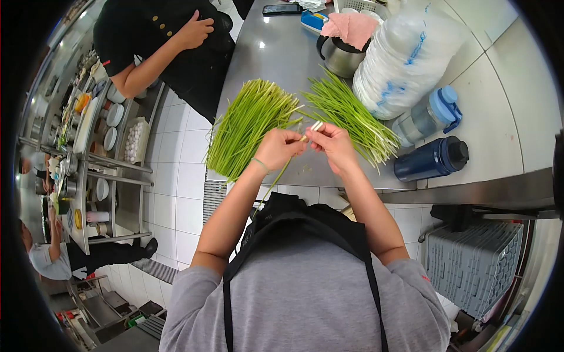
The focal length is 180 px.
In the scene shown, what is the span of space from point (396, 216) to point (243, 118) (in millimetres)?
1410

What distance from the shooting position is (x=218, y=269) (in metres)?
0.26

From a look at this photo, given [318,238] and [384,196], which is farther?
[384,196]

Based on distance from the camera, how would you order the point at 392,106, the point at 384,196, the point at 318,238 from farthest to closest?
the point at 384,196 → the point at 392,106 → the point at 318,238

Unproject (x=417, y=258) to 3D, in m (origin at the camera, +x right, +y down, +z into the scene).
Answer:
(1.143, 0.763, 1.198)

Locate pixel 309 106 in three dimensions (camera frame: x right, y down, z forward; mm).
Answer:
(50, -186, 478)

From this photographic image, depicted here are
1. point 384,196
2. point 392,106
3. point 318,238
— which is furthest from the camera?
point 384,196

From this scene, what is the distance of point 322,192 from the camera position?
1315 millimetres

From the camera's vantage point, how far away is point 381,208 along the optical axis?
1.048ft

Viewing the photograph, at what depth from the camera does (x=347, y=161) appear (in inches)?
12.62

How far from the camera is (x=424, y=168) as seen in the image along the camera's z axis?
322 mm

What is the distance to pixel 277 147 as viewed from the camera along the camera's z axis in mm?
316

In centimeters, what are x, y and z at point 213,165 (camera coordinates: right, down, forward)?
(-20.4, -2.2, 44.7)

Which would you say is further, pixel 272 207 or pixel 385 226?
pixel 272 207

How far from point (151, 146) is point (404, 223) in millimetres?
2556

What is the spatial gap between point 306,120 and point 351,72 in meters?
0.20

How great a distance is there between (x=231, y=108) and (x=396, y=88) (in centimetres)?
40.8

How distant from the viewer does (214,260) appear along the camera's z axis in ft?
0.90

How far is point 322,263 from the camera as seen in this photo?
219 mm

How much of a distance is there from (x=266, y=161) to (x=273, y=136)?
0.05 m

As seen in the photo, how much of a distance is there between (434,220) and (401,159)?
1.40 metres

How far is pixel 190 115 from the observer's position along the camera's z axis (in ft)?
4.72
